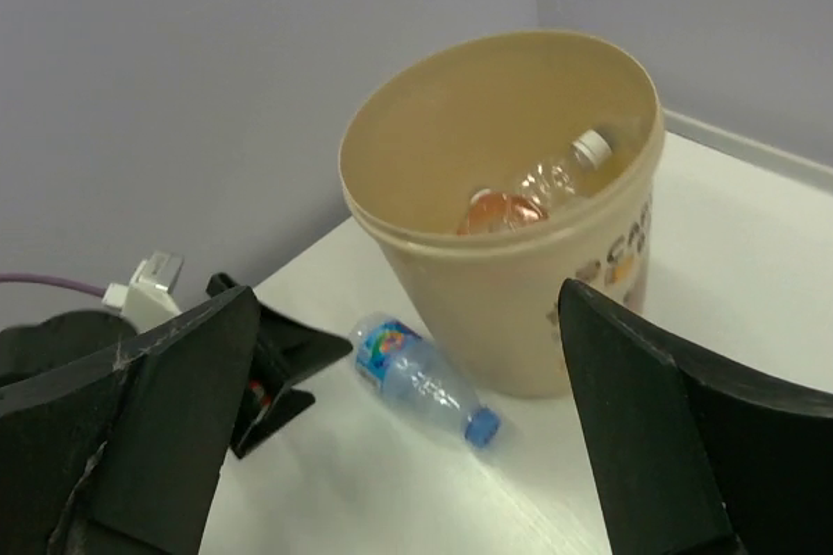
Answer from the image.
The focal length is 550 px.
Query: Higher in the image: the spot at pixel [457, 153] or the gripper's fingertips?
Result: The spot at pixel [457, 153].
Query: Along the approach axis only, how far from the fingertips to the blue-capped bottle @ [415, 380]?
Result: About 5.0 inches.
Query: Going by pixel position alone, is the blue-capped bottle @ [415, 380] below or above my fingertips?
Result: Below.
